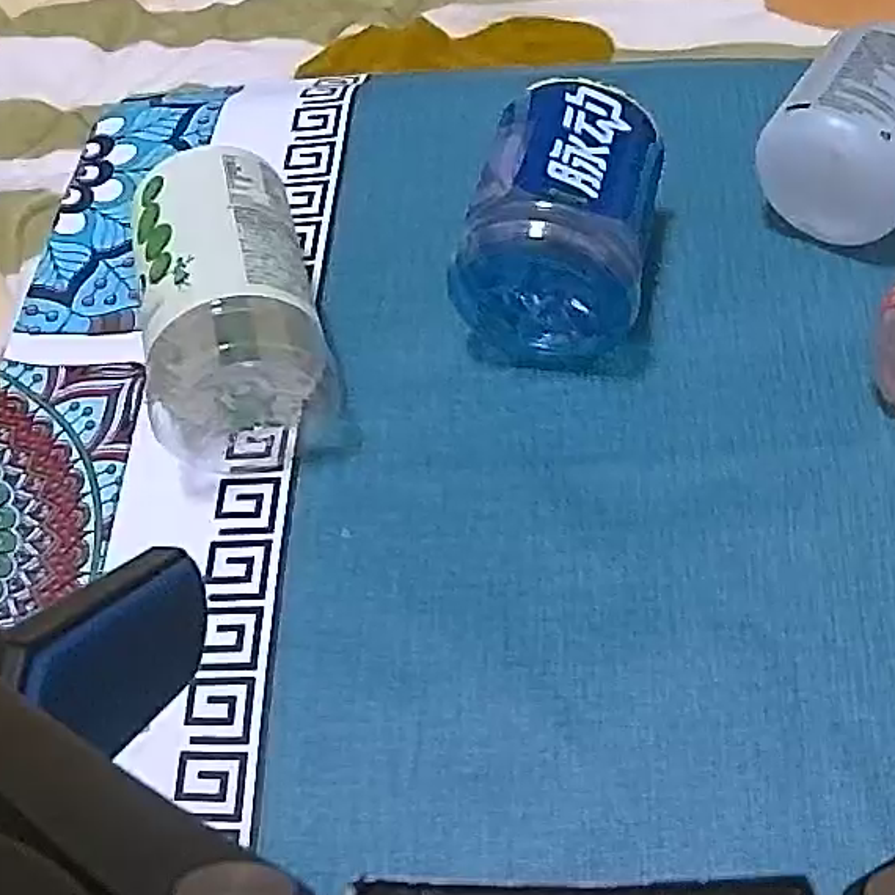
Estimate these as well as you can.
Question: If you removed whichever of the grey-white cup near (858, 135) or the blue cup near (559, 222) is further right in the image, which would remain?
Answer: The blue cup

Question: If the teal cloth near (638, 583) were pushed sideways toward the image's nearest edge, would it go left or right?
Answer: Right

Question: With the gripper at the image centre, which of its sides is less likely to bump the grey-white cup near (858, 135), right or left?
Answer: Left

